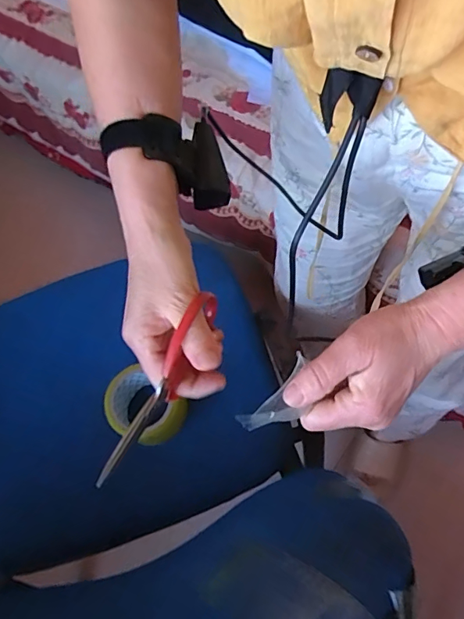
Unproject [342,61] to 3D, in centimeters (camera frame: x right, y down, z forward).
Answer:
(5.9, -13.3, 25.3)

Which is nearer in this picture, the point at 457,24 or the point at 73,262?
the point at 457,24

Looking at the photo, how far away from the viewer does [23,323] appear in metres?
0.78

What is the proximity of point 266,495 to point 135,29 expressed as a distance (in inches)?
18.28

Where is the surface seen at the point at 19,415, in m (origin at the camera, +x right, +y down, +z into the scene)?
(-0.343, 0.171, 0.755)

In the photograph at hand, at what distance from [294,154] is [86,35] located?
25.8 centimetres

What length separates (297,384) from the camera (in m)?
0.31

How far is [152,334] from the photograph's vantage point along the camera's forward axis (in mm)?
336

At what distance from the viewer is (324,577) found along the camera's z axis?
295mm

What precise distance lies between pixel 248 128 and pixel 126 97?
1.948ft

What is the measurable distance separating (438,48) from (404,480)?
3.116ft

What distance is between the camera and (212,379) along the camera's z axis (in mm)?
344

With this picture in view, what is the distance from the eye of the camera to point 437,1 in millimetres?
204

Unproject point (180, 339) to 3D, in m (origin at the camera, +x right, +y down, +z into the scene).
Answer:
(-0.035, 0.020, 0.313)

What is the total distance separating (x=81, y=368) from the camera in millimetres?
826

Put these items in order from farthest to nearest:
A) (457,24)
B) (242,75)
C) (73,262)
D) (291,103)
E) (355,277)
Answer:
(73,262) > (242,75) > (355,277) > (291,103) > (457,24)

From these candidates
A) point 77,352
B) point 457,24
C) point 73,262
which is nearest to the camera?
point 457,24

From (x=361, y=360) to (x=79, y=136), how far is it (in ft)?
3.26

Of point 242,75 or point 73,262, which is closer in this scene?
point 242,75

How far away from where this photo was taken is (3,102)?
128.9cm

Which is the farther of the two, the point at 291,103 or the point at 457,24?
the point at 291,103

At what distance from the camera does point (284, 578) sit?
1.003 ft

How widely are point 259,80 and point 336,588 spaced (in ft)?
2.90
